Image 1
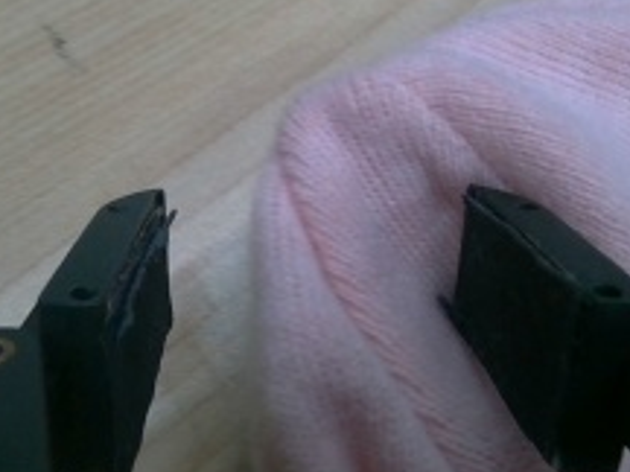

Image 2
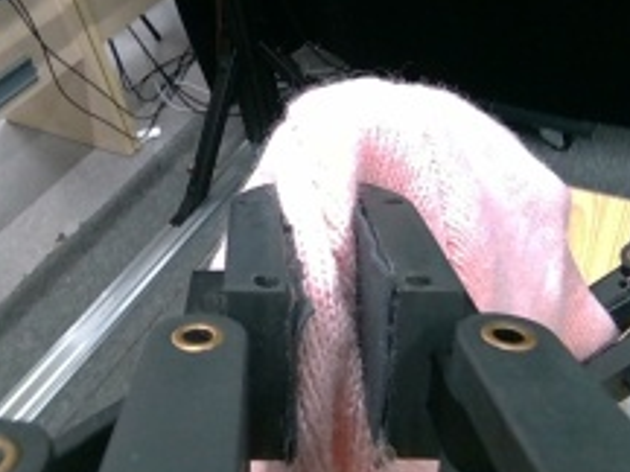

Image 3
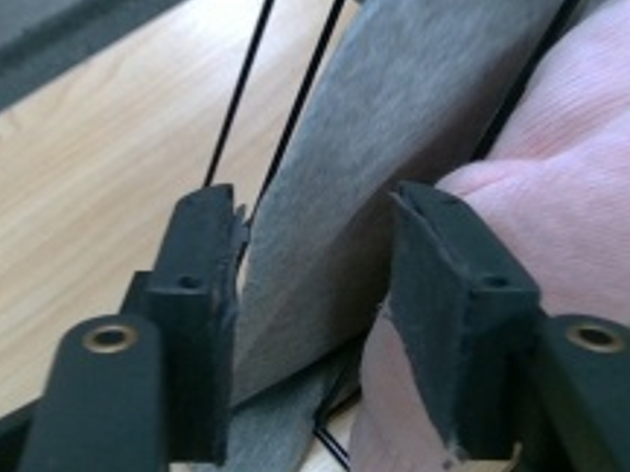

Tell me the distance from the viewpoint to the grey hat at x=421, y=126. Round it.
about 7 inches
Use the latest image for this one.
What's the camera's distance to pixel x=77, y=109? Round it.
about 14 inches
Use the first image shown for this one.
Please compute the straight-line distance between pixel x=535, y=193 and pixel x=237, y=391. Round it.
about 3 inches
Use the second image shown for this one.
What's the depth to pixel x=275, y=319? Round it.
about 3 inches
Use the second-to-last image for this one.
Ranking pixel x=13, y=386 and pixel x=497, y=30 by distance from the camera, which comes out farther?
pixel x=497, y=30
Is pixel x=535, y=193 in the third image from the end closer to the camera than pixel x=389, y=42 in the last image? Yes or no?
yes
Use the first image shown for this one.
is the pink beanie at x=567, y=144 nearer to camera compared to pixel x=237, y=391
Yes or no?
yes
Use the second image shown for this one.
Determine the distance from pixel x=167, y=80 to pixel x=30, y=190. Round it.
about 22 inches
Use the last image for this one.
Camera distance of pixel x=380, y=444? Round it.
about 9 inches
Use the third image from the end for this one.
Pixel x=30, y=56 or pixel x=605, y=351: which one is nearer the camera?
pixel x=605, y=351
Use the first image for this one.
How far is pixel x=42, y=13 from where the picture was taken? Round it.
about 5 inches
